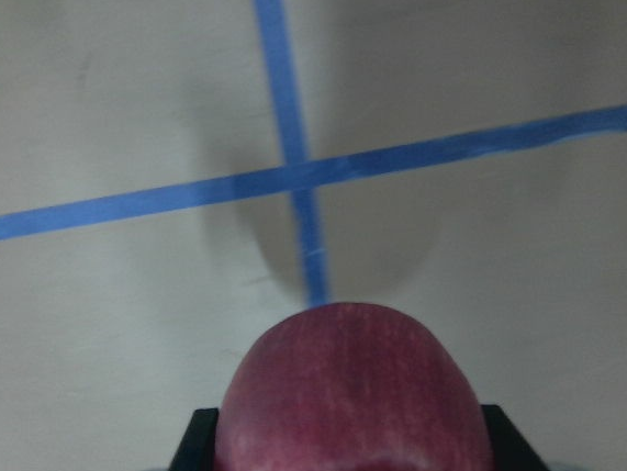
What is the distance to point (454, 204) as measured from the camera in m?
0.20

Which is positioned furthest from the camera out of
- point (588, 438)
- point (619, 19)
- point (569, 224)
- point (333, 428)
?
point (588, 438)

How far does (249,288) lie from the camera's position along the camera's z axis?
21.1cm

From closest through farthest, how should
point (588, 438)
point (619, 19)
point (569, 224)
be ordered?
1. point (619, 19)
2. point (569, 224)
3. point (588, 438)

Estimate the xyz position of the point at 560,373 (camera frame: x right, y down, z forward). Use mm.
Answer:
(110, 62, 228)

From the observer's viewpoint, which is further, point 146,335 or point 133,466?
point 133,466

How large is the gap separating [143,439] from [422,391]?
0.16m

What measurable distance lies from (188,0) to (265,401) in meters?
0.13

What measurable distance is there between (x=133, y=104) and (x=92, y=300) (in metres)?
0.09

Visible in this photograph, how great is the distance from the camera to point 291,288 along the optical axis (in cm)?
21.1

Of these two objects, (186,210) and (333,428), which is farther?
(186,210)

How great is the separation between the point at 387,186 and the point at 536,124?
58mm

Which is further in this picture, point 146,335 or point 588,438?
point 588,438

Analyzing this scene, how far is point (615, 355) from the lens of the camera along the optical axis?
22.5 centimetres

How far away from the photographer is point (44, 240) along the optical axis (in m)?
0.20

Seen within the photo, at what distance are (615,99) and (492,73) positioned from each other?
4.6 centimetres

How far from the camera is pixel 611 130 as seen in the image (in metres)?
0.19

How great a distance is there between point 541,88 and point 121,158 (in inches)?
6.10

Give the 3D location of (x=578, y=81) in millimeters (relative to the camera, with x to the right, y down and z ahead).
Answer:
(93, -54, 182)

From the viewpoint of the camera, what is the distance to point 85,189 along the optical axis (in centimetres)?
19.4

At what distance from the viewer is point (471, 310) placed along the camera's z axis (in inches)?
8.51

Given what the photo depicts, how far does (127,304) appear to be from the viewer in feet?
0.70

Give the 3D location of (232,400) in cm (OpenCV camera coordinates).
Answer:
(-2.3, 4.7, 14.5)
